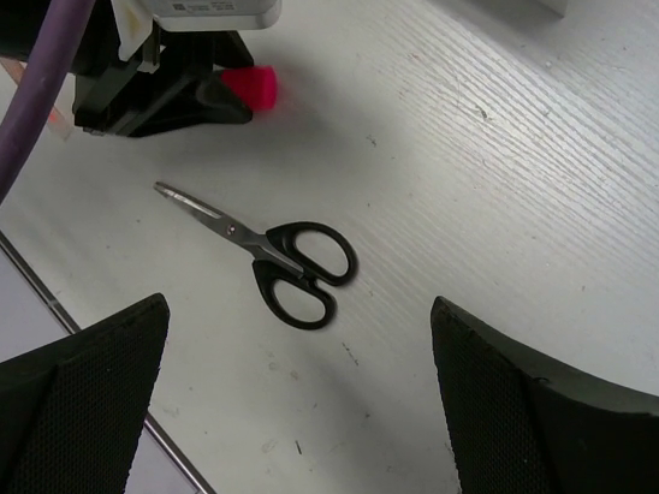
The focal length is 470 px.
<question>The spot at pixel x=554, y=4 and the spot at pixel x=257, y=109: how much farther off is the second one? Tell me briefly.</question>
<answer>About 0.061 m.</answer>
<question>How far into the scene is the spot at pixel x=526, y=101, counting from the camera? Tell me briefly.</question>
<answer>Estimated at 0.247 m.</answer>
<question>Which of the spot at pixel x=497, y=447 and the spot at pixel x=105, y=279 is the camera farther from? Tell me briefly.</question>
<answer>It would be the spot at pixel x=105, y=279.</answer>
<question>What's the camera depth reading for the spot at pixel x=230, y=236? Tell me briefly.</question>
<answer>It's about 0.305 m away.</answer>
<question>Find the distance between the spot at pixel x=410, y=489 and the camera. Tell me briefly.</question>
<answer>Somewhere near 0.271 m.</answer>
